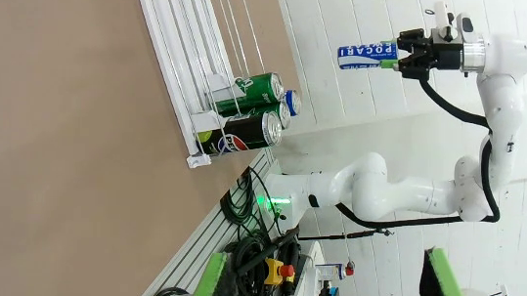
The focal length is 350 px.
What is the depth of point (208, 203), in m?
0.61
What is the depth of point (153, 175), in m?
0.49
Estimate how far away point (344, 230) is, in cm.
222.1
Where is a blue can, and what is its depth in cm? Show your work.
Location: (367, 57)
Edges: (337, 56), (397, 54)
Apparent size = sqrt((397 - 337)^2 + (56 - 54)^2) = 60 px
Real size: about 13.0 cm
Distance from the camera = focal length * real size / apparent size = 350 * 13.0 / 60 = 75.8 cm
